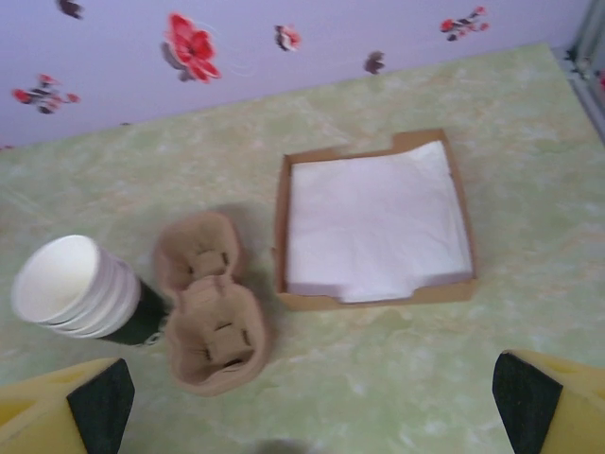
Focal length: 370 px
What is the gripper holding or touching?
The gripper isn't holding or touching anything.
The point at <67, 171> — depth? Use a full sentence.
Along the camera's viewing axis, the point at <67, 171> is 68.7 centimeters out.
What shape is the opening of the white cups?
Round
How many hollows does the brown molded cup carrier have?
Two hollows
